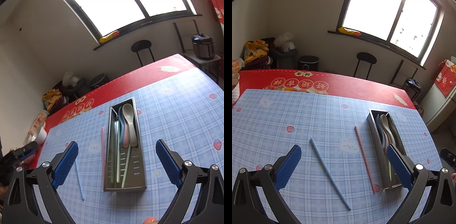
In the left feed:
<question>Given the tray located at [108, 155] and the surface at [102, 31], return the one farther from the camera.
(1) the tray located at [108, 155]
(2) the surface at [102, 31]</question>
<answer>(2)</answer>
<question>Let me check the distance from the blue chopstick located at [79, 179] to the surface at [145, 32].
(1) 6 inches
(2) 26 inches
(3) 12 inches
(4) 55 inches</question>
<answer>(4)</answer>
<question>Find the distance between the blue chopstick located at [79, 179] and the camera.
(1) 11 inches
(2) 7 inches
(3) 18 inches</question>
<answer>(1)</answer>
<question>What distance separates the surface at [115, 61] from the camera?
(1) 48 inches
(2) 26 inches</question>
<answer>(1)</answer>
<question>farther from camera: the surface at [127, 52] or the surface at [82, 153]?
(1) the surface at [82, 153]
(2) the surface at [127, 52]</question>
<answer>(2)</answer>
<question>How far back from the lens is the surface at [125, 113]?
(1) 2 inches
(2) 7 inches
(3) 4 inches
(4) 14 inches</question>
<answer>(4)</answer>
<question>Hey, which is nearer the camera, the surface at [88, 83] or the surface at [145, 32]?
(1) the surface at [88, 83]
(2) the surface at [145, 32]</question>
<answer>(2)</answer>
